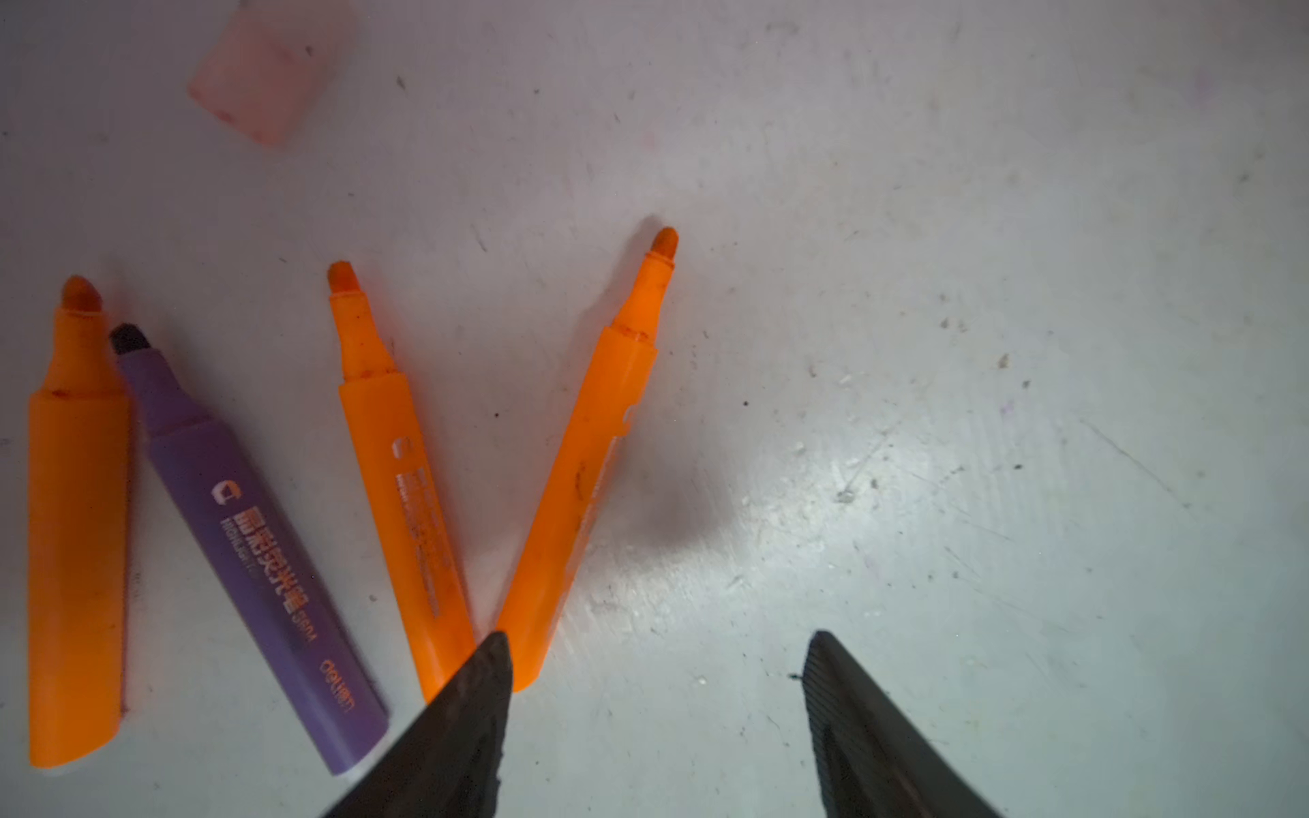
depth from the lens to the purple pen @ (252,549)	11.5 cm
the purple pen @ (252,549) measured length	11.8 cm
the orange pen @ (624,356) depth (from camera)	10.9 cm
